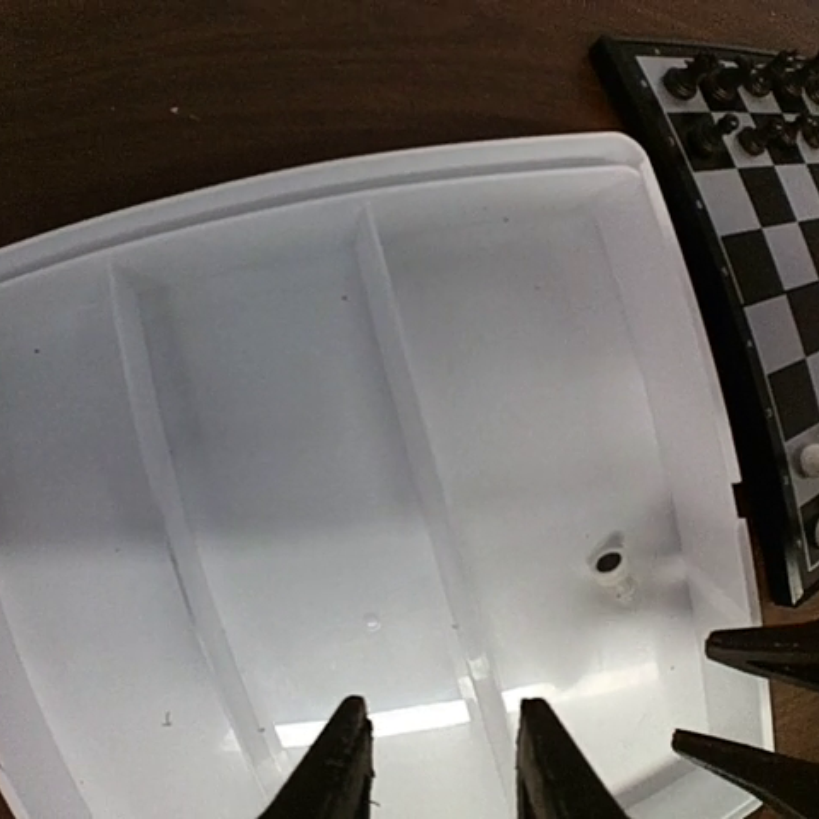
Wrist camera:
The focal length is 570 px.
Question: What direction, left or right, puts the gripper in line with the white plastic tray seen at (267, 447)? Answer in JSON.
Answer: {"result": "left"}

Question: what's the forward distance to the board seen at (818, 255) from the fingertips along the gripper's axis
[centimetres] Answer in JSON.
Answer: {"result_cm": 19.6}

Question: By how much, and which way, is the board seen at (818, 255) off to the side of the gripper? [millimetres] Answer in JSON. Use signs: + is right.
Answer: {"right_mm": 191}

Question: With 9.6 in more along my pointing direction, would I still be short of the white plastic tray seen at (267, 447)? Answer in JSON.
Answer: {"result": false}

